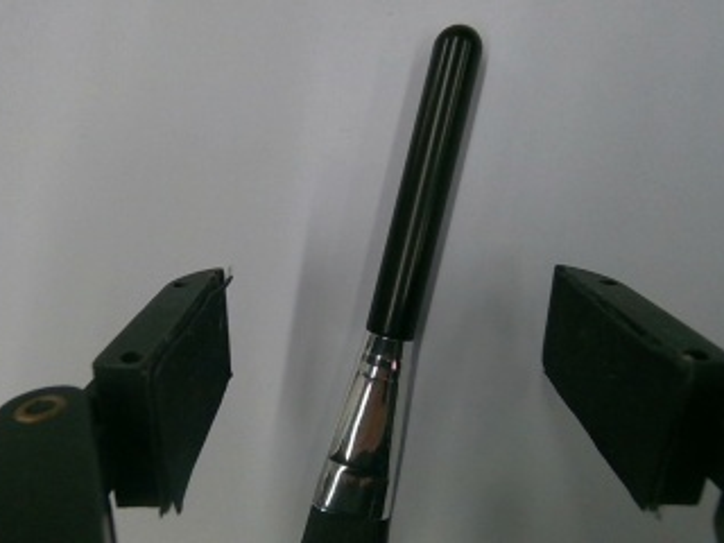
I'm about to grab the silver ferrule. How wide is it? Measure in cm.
1.5 cm
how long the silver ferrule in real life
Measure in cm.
4.3 cm
